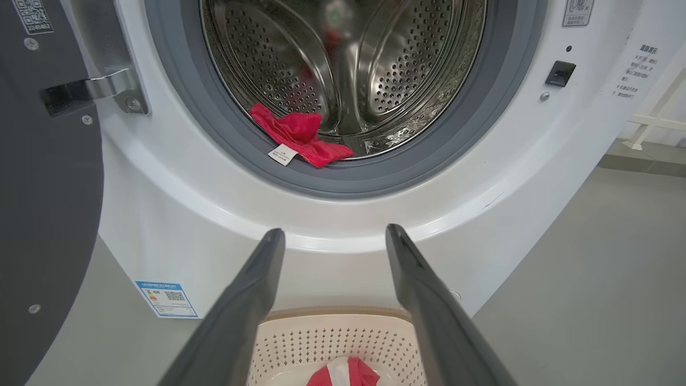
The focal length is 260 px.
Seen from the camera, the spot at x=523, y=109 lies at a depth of 25 cm.
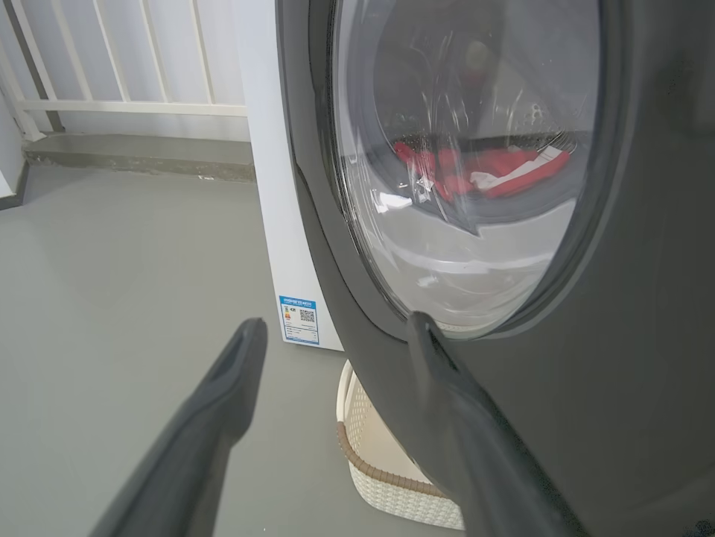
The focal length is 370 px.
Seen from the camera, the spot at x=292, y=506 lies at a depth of 47 cm.
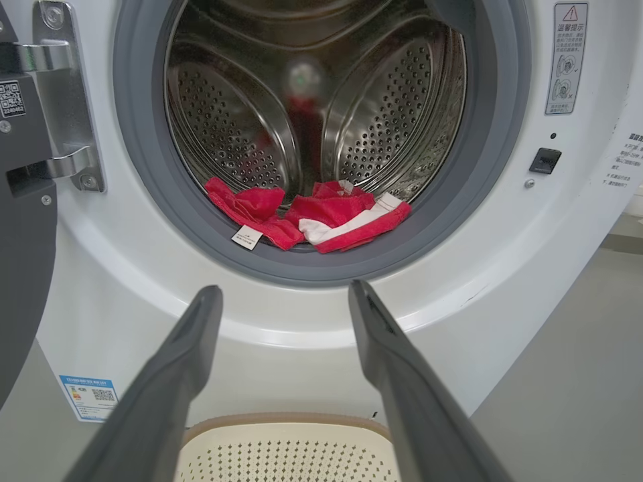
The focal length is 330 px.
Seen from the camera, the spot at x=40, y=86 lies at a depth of 20 cm.
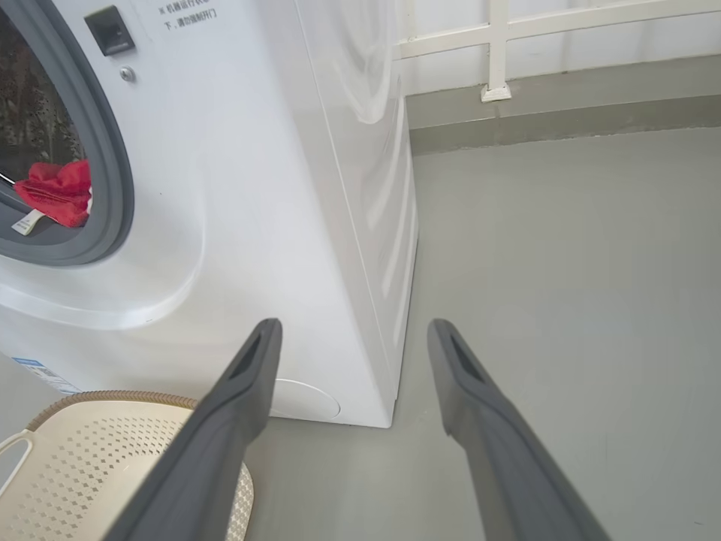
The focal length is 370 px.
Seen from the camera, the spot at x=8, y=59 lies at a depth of 42 cm.
